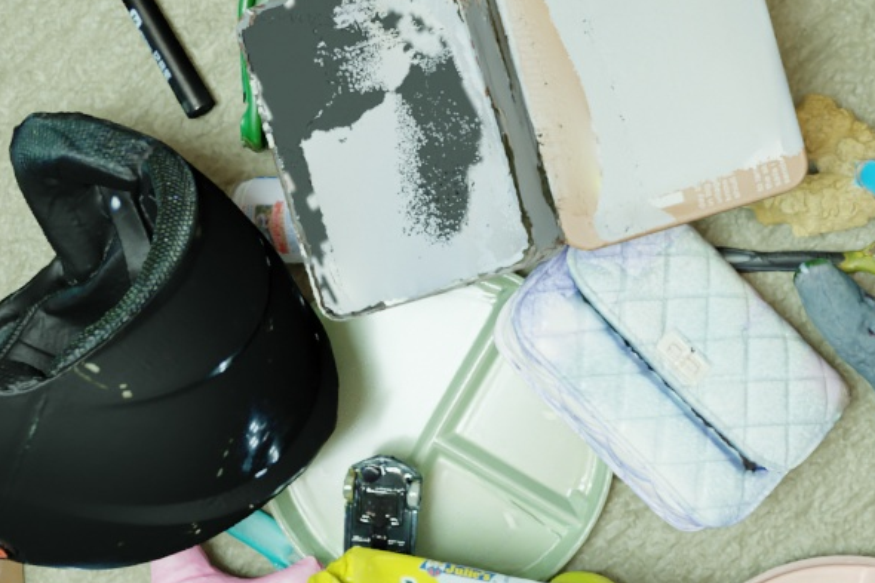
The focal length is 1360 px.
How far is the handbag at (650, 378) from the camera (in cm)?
80.2
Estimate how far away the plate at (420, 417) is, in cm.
86.3
